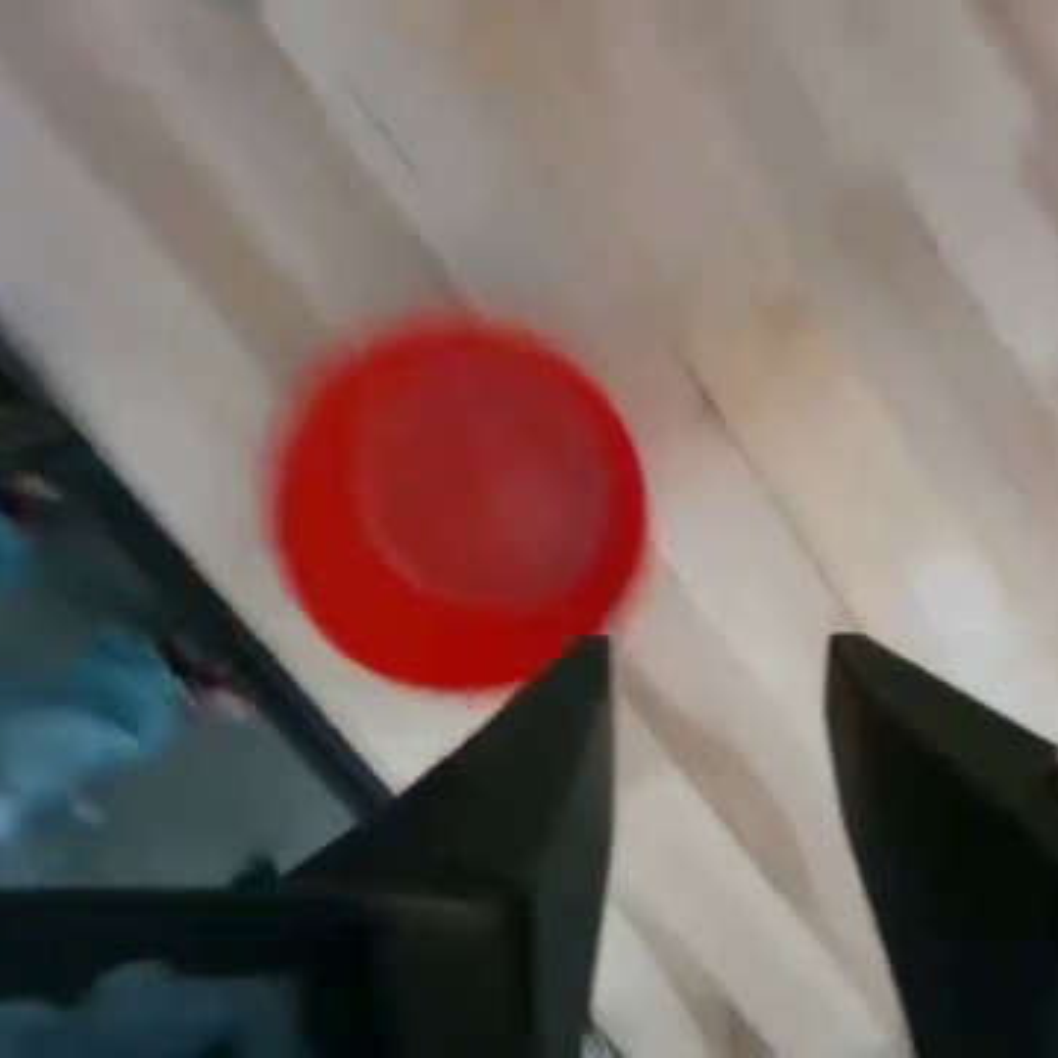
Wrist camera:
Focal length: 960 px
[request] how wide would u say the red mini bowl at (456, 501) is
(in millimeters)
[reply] 118
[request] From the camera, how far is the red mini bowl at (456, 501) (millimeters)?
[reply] 332
